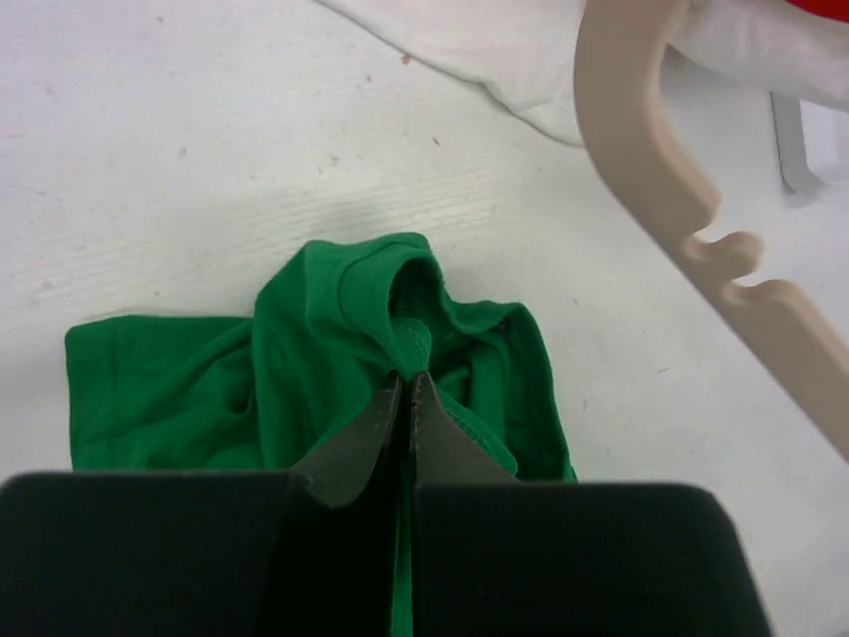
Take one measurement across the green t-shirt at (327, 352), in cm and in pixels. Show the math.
Actual size ≈ 23.6 cm
Opposite edges: (66, 346), (546, 358)
Size in the image = √((546 - 66)² + (358 - 346)²) = 480 px
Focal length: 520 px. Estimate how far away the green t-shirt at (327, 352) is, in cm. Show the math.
Distance = focal length × actual size / size in the image = 520 × 23.6 / 480 = 25.6 cm
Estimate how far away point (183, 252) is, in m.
0.262
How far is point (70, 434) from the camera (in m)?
0.246
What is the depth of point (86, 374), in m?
0.247
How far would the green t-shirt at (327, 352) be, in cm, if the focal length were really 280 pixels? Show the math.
Distance = focal length × actual size / size in the image = 280 × 23.6 / 480 = 13.8 cm
